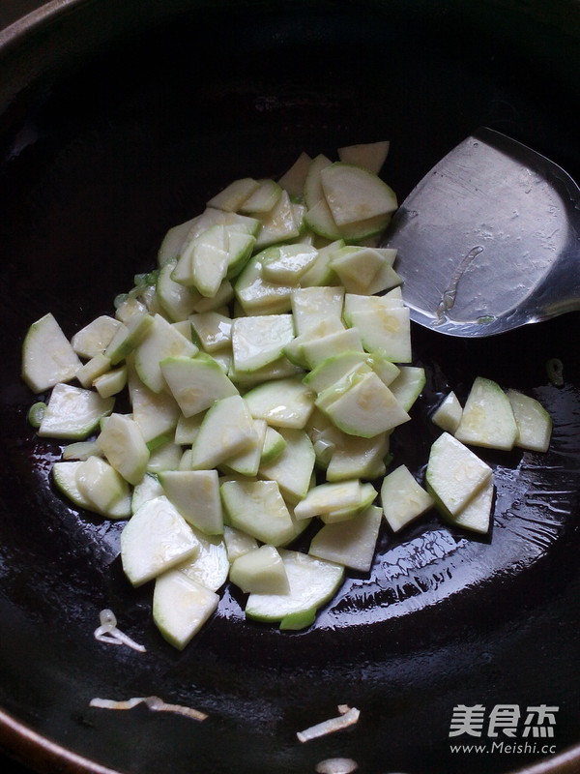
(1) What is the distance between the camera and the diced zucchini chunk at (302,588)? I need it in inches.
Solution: From the viewpoint of this photo, the diced zucchini chunk at (302,588) is 16.7 in away.
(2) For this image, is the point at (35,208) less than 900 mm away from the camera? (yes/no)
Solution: Yes.
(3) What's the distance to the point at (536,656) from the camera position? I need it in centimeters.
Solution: Measured from the camera, the point at (536,656) is 39.8 cm away.
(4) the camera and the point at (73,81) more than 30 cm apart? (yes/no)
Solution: Yes.
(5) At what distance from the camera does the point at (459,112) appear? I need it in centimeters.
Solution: Relative to the camera, the point at (459,112) sits at a depth of 48.4 cm.
